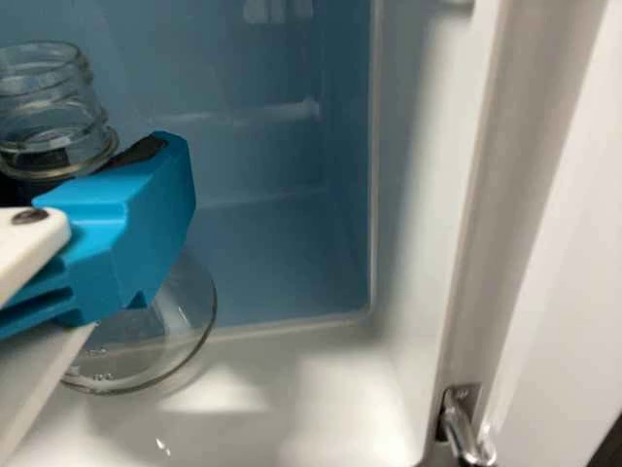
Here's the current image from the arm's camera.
<question>Looking at this photo, what's the depth of the spot at pixel column 495, row 92? [cm]</question>
<answer>8.3</answer>
<question>Which sits in front relative to the camera, the spot at pixel column 369, row 31 or the spot at pixel column 365, row 168?</question>
<answer>spot at pixel column 369, row 31</answer>
<question>Tell me the depth offset from the spot at pixel column 528, row 241 to the spot at pixel column 417, row 300. [cm]</question>
<answer>4.7</answer>
<question>does the camera sit more than 10 cm from the spot at pixel column 397, row 427</question>
<answer>yes</answer>
<question>distance camera the spot at pixel column 442, row 163
[cm]</question>
<answer>10.7</answer>
<question>Using depth, how far is the spot at pixel column 369, row 31 from the spot at pixel column 397, row 427? [cm]</question>
<answer>15.6</answer>
